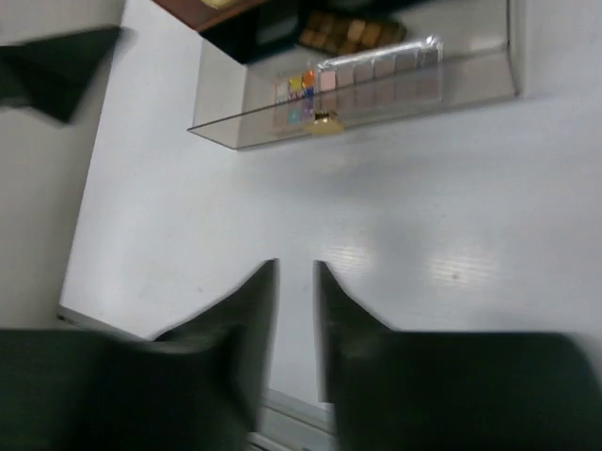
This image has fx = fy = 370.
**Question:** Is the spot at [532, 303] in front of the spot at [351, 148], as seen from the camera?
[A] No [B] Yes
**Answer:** B

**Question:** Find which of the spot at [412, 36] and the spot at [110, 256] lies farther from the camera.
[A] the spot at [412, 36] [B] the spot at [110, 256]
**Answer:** B

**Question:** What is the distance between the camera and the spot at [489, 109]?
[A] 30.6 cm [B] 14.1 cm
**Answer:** A

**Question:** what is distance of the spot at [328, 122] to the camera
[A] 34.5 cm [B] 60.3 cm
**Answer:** A

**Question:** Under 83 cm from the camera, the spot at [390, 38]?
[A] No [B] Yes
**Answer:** B

